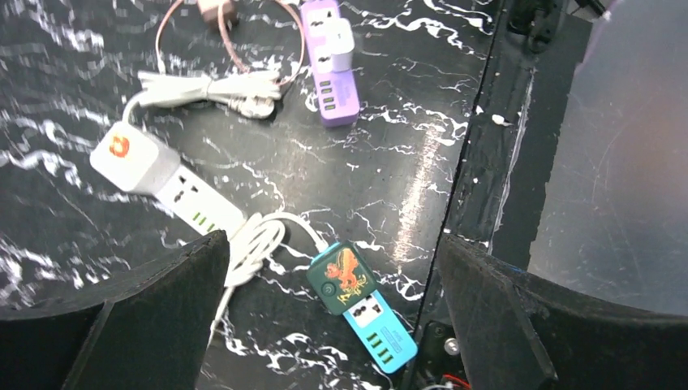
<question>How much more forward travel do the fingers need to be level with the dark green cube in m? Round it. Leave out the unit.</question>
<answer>0.08</answer>
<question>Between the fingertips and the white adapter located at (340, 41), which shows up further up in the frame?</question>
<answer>the white adapter located at (340, 41)</answer>
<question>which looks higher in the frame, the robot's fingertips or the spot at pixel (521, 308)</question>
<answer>the robot's fingertips</answer>
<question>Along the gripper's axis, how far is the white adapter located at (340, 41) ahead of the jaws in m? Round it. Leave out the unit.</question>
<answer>0.31</answer>
